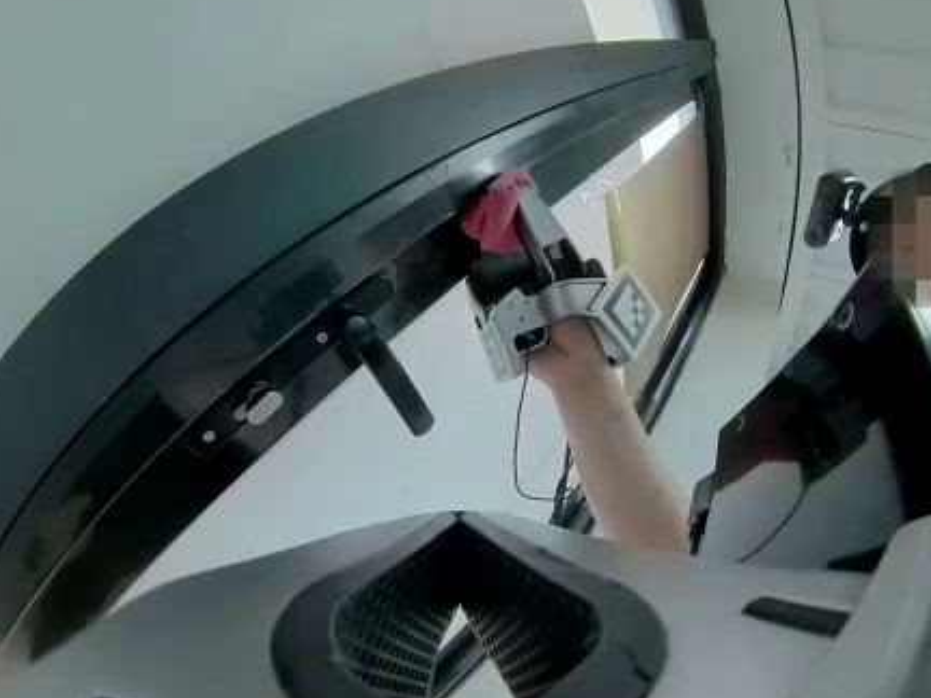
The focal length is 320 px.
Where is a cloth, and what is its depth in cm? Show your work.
Pixel: (488, 220)
Edge pixels: (488, 249), (502, 175)
Size in pixels = sqrt((502 - 488)^2 + (249 - 175)^2) = 75 px
Actual size ≈ 7.0 cm
Distance = focal length * actual size / size in pixels = 320 * 7.0 / 75 = 29.9 cm
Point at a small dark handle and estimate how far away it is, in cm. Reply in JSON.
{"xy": [363, 339], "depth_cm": 23.6}
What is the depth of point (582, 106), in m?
0.342
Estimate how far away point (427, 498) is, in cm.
40.8
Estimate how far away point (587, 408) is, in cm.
26.8
